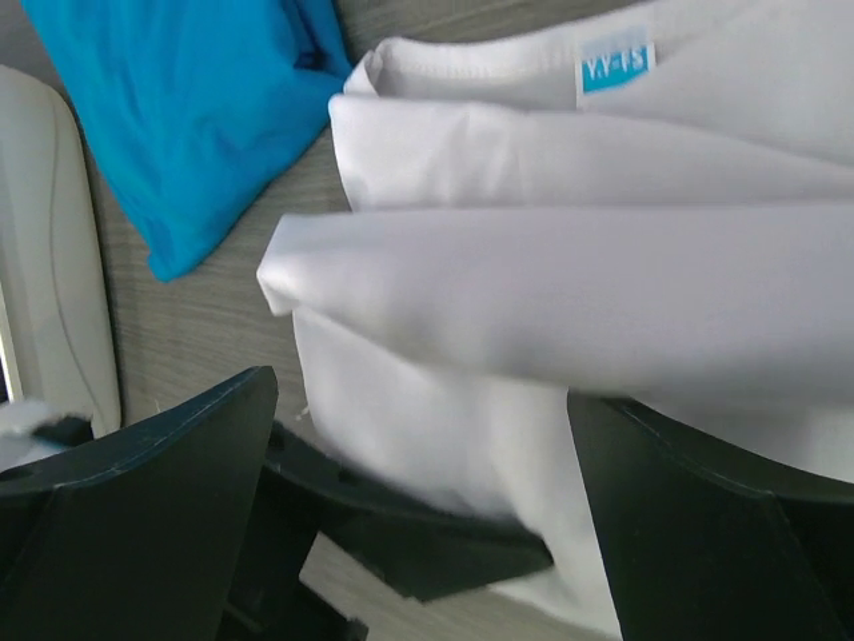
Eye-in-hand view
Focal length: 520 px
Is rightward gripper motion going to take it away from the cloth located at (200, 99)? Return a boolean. True
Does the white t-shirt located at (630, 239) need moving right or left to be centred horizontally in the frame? left
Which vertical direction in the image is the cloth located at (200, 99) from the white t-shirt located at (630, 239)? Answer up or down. up
